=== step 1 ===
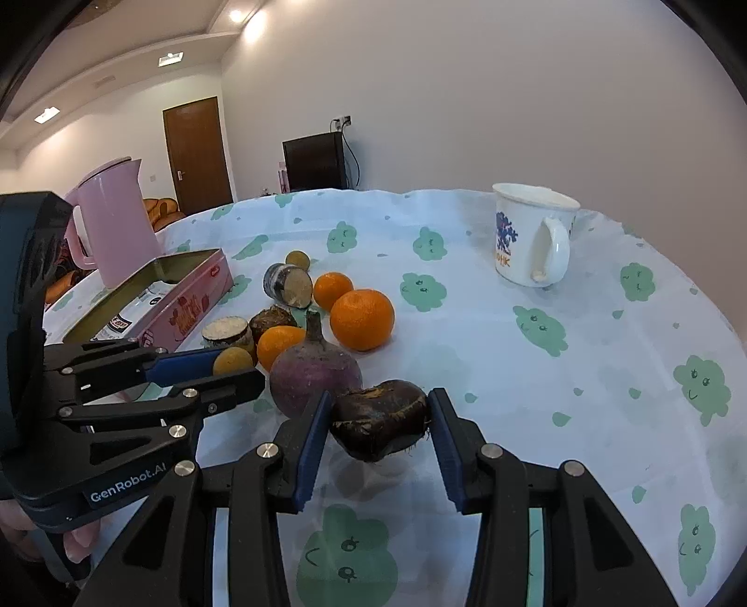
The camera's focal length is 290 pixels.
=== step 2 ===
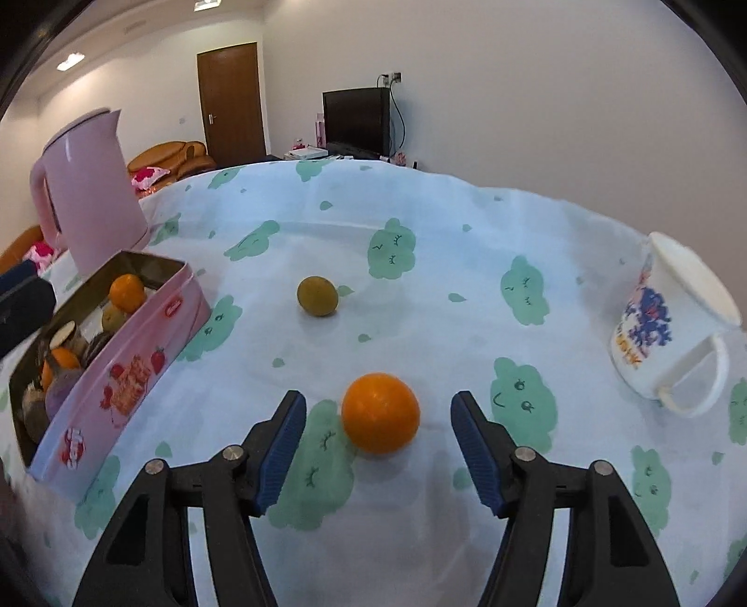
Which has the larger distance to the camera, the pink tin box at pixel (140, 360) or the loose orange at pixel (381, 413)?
the pink tin box
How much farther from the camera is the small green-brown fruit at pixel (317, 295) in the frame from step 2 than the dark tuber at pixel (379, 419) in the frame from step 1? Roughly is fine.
89 mm
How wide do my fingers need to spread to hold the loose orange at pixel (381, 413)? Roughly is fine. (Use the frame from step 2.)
approx. 35 mm
